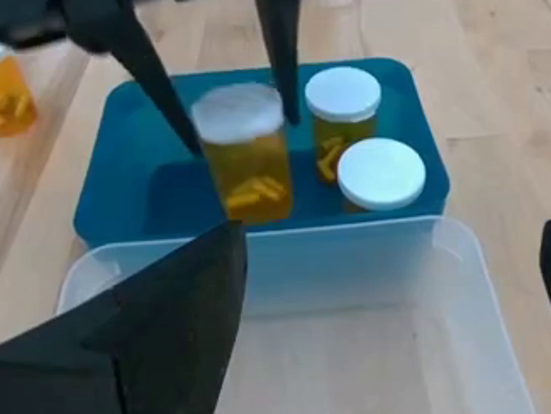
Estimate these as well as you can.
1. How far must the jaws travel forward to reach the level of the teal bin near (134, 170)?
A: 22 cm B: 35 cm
A
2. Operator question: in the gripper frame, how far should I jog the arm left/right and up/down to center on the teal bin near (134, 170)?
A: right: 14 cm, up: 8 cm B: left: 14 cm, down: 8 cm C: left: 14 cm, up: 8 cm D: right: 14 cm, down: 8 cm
B
